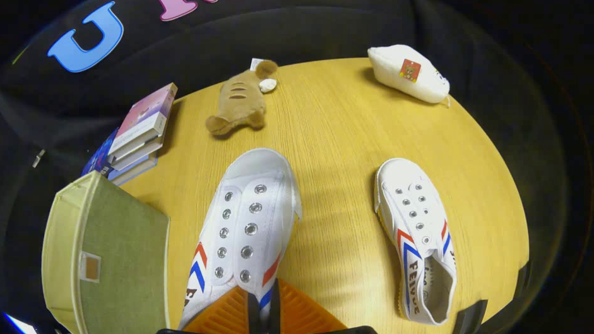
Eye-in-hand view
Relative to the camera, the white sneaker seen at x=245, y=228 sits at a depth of 13.7 cm.
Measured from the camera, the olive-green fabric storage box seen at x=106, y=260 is 14.5 cm away.
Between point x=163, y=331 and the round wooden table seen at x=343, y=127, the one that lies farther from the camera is the round wooden table seen at x=343, y=127.
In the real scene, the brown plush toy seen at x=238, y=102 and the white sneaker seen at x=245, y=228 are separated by 32.4 cm, point to point.
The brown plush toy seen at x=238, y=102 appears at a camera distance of 38.2 cm.
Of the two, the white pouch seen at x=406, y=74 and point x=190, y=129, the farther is point x=190, y=129.
